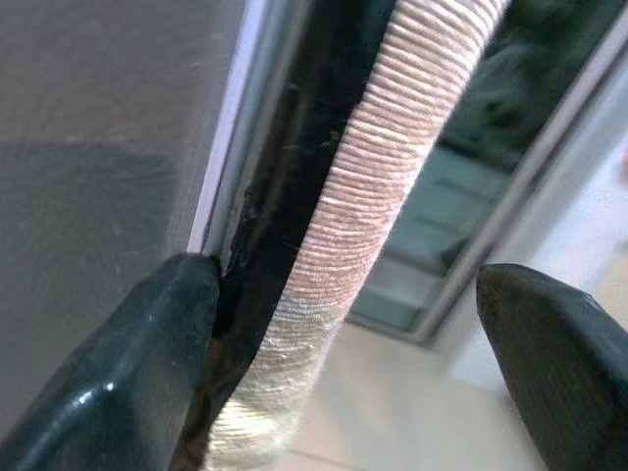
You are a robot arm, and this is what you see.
Depth-wise, how much farther is the surface at [275, 235] than the surface at [603, 360]? Measure in cm. No need to be exact. Spell it out. -> Two centimetres.
Give an estimate of the distance between the surface at [233, 396] and the black door seal at [293, 177]. Measure in cm. No need to be exact. Spell it out. -> Six centimetres.
Tell me how far into the scene the black door seal at [293, 177] sits, measured from the camera. Measure in cm. No need to be exact. Spell it out. -> Eight centimetres.
